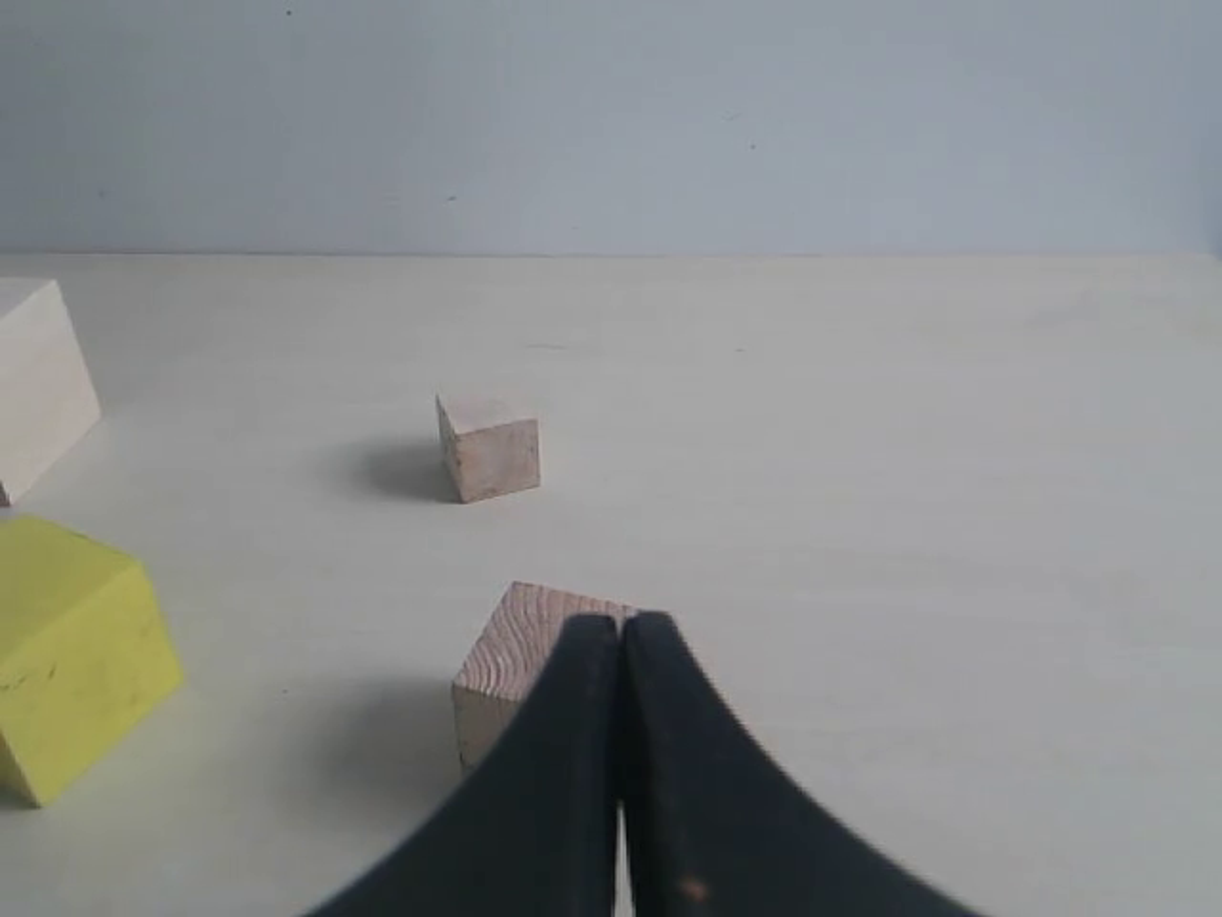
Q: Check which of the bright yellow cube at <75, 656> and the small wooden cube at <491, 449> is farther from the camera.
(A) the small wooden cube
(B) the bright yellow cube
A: A
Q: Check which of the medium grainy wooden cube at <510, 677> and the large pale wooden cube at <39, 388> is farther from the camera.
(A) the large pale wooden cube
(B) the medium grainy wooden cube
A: A
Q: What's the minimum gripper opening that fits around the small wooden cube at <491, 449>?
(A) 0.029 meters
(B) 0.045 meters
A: B
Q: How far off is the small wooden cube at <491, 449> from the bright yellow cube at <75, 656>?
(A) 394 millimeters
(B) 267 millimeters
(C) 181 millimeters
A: C
